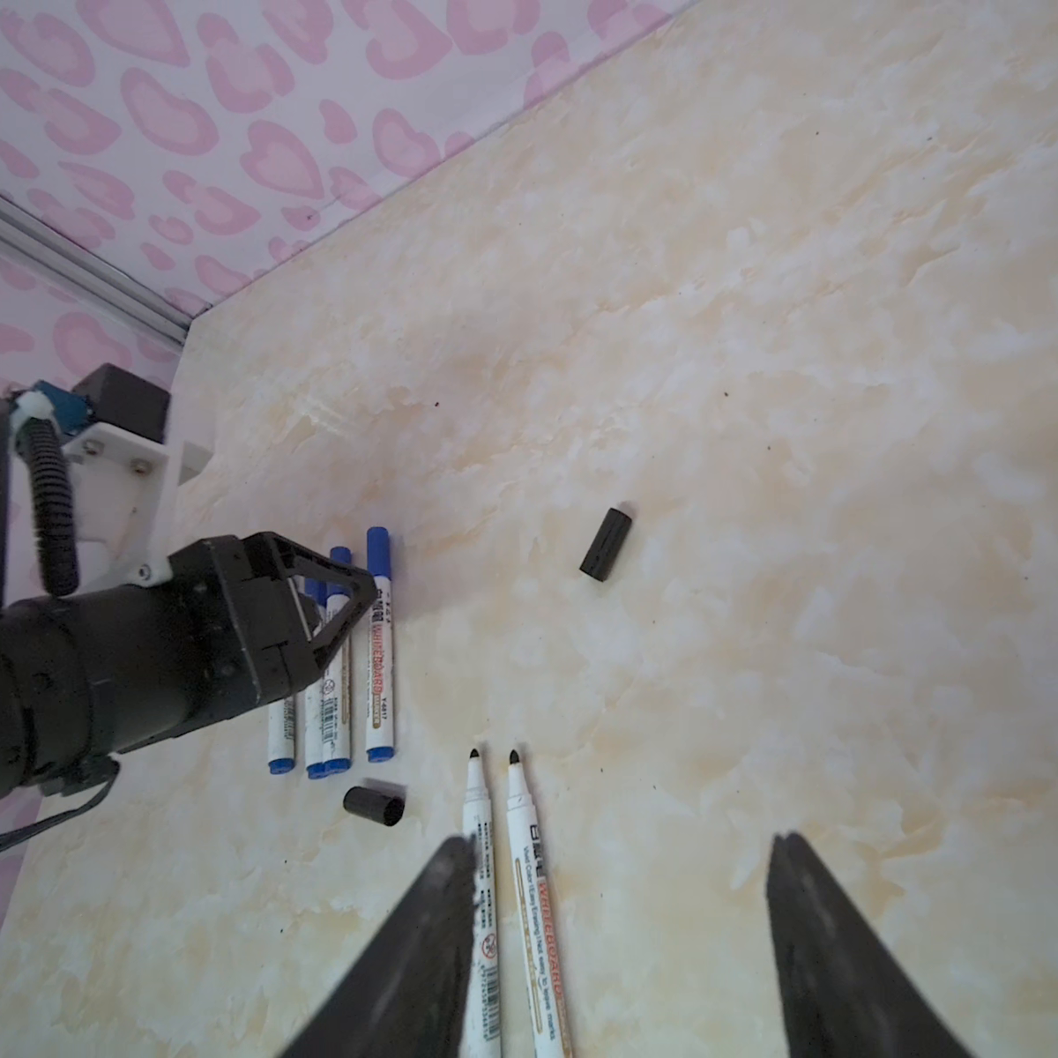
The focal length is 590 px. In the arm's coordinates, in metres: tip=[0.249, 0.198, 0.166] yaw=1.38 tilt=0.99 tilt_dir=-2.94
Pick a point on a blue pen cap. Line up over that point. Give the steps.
Blue pen cap: pixel (378, 534)
Going straight down, the gripper lands at: (824, 834)
Offset right in the image ≈ -0.254 m
Offset up in the image ≈ 0.162 m
Image right, in the arm's axes = (cos(yaw), sin(yaw)) = (cos(1.38), sin(1.38)) = (0.190, 0.982)
Image up, in the arm's axes = (-sin(yaw), cos(yaw)) = (-0.982, 0.190)
Move = offset right × image right + offset up × image up = -0.254 × (0.190, 0.982) + 0.162 × (-0.982, 0.190) = (-0.207, -0.219) m
Goal = tip + move = (0.249, 0.198) + (-0.207, -0.219) = (0.042, -0.021) m
Length of the move = √((-0.207)² + (-0.219)²) = 0.301 m
Lined up already (within 0.02 m)? 0.301 ≥ 0.02, so no
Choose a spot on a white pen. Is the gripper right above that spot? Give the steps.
White pen: pixel (548, 1023)
Going straight down, the gripper lands at: (824, 834)
Offset right in the image ≈ -0.113 m
Offset up in the image ≈ -0.064 m
Image right, in the arm's axes = (cos(yaw), sin(yaw)) = (cos(1.38), sin(1.38)) = (0.190, 0.982)
Image up, in the arm's axes = (-sin(yaw), cos(yaw)) = (-0.982, 0.190)
Move = offset right × image right + offset up × image up = -0.113 × (0.190, 0.982) + (-0.064) × (-0.982, 0.190) = (0.041, -0.123) m
Goal = tip + move = (0.249, 0.198) + (0.041, -0.123) = (0.290, 0.075) m
Length of the move = √(0.041² + (-0.123)²) = 0.130 m
Lined up (within 0.02 m)? 0.130 ≥ 0.02, so no
